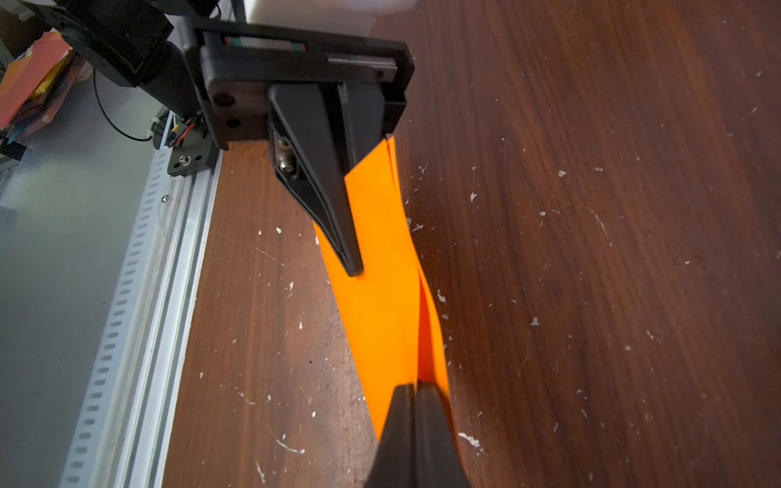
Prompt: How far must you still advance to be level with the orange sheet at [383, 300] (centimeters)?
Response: approximately 2.9 centimeters

